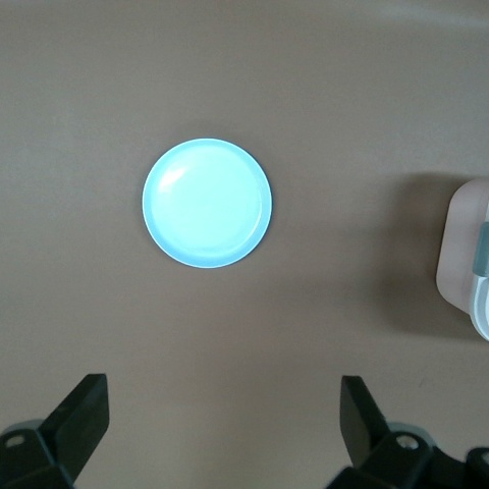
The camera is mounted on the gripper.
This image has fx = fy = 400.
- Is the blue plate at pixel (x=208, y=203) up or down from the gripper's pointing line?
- up
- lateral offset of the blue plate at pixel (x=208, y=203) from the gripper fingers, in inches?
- left: 2.0 inches
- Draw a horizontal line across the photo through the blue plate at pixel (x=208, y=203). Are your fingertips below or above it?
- below
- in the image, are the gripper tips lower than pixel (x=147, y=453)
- no
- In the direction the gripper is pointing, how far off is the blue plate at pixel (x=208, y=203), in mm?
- about 429 millimeters
